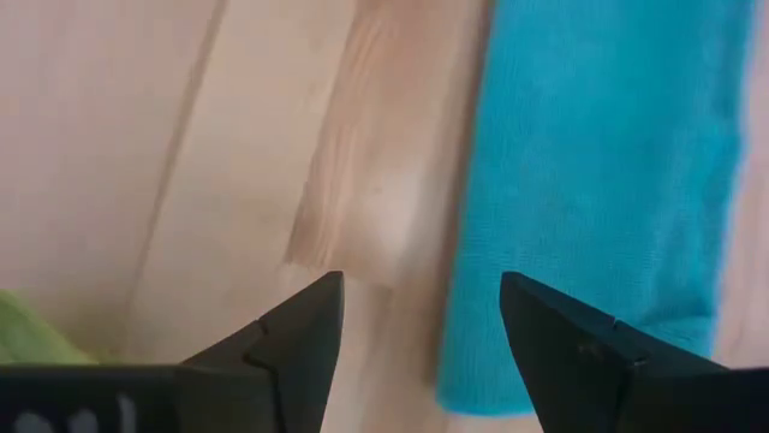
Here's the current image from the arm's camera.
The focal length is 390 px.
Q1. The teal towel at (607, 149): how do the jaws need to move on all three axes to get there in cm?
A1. right: 9.1, up: 2.3, forward: 8.3

